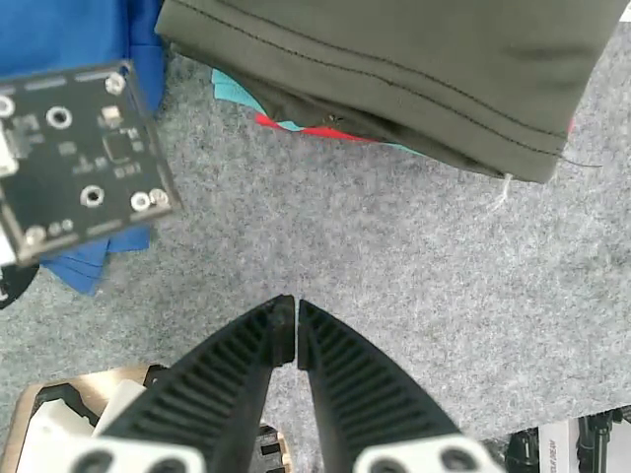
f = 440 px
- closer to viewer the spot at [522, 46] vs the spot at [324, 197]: the spot at [522, 46]
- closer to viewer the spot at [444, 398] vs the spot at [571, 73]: the spot at [571, 73]
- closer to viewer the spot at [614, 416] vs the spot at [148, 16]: the spot at [148, 16]
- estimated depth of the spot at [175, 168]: 21 cm
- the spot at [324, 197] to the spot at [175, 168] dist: 7 cm
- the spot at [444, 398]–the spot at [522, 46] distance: 19 cm
